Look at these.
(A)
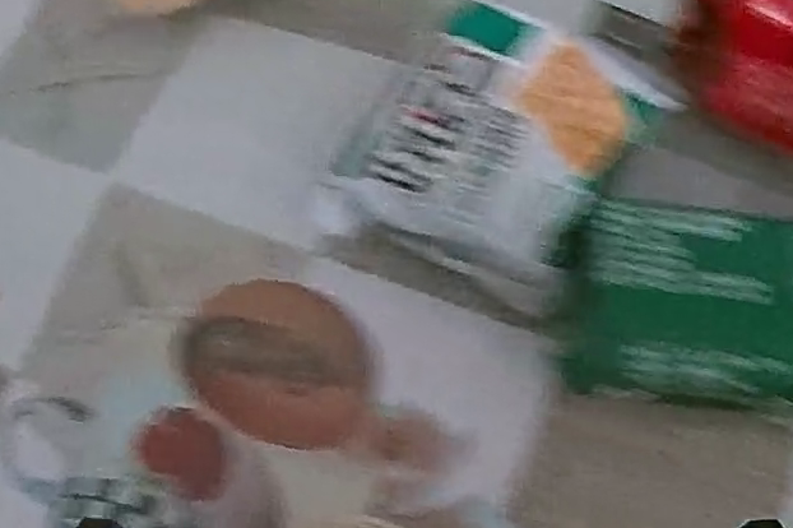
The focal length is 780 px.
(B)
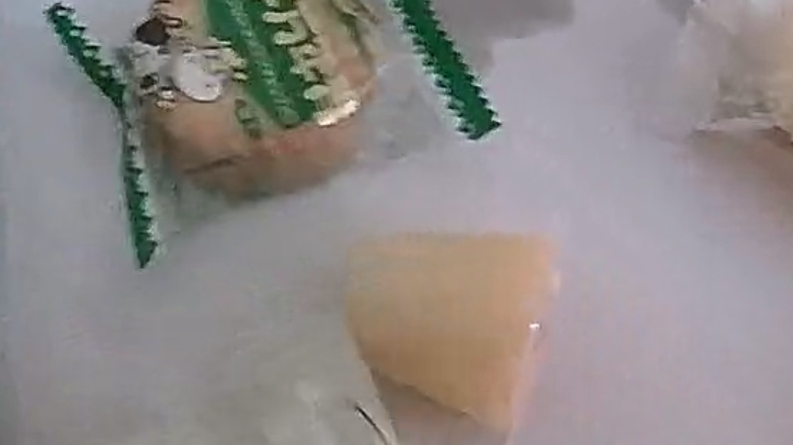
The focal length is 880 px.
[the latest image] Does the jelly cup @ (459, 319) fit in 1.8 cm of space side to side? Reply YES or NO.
NO.

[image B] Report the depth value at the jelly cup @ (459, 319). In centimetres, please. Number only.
15.9

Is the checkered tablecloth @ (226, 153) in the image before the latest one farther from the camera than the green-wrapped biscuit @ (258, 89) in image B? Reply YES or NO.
YES.

